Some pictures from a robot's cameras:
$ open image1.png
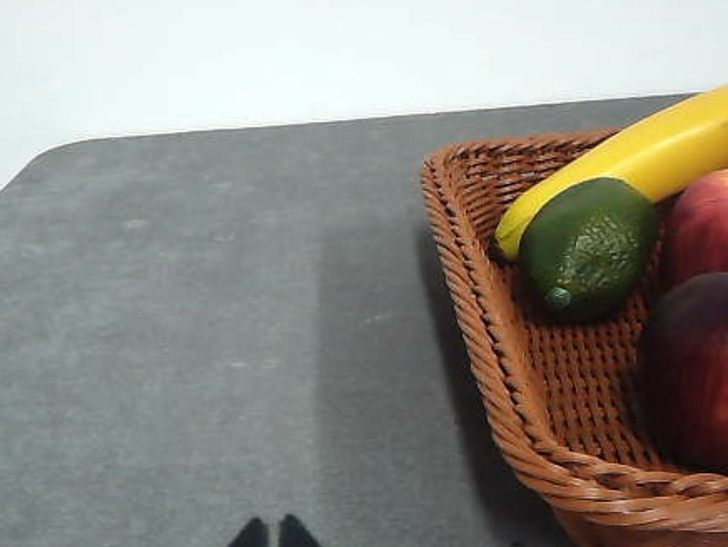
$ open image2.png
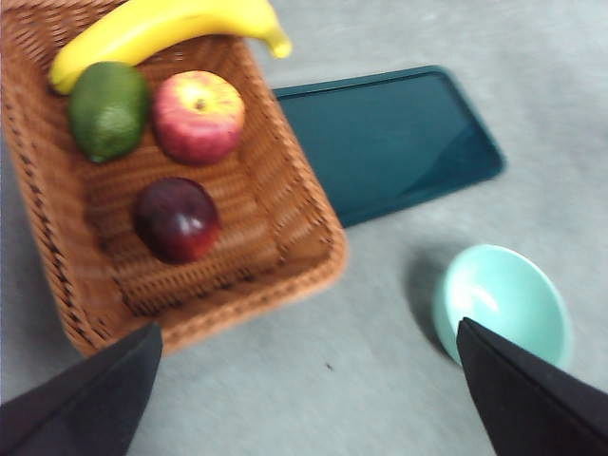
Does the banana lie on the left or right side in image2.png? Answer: Left.
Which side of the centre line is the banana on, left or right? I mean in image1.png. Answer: Right.
